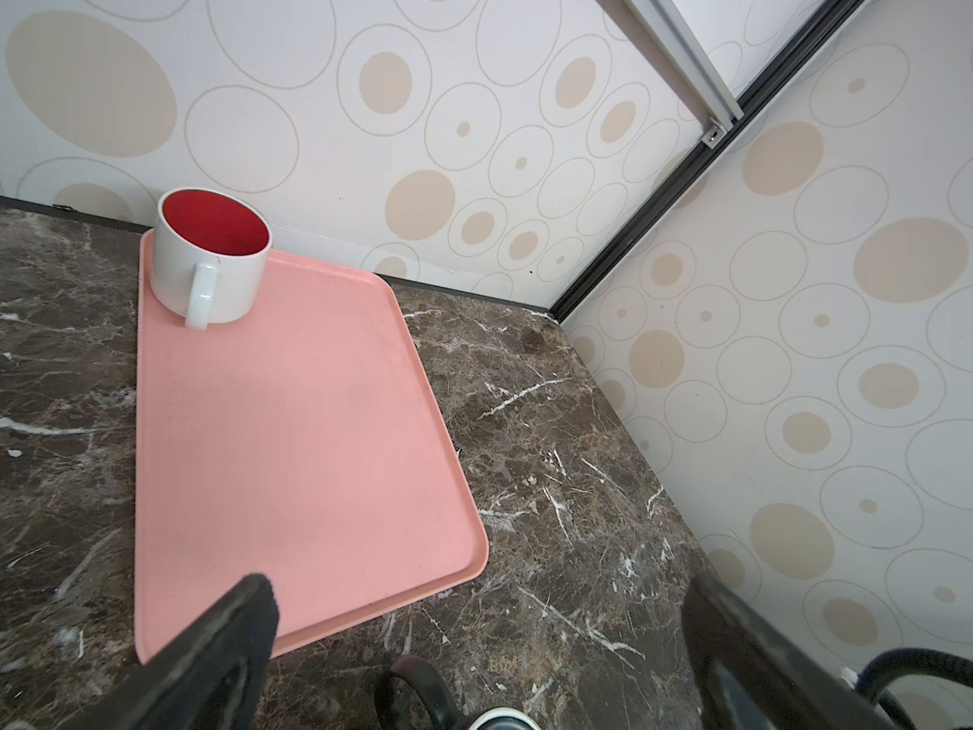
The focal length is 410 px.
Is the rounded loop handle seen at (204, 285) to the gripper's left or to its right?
left
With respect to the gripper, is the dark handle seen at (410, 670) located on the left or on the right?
left
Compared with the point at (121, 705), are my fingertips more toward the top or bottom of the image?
top
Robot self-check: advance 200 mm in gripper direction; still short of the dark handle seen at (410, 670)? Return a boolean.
false
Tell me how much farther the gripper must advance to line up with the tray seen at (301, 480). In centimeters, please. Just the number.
20.4
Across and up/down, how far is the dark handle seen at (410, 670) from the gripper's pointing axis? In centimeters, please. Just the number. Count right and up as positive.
(-3.7, -16.8)
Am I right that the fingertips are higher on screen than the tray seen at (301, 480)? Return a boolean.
false
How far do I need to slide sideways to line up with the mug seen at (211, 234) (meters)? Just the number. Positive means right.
-0.243
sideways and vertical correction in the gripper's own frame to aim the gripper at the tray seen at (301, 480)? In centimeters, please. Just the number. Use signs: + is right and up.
(-14.3, -14.5)
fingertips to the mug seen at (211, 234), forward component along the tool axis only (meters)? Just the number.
0.333
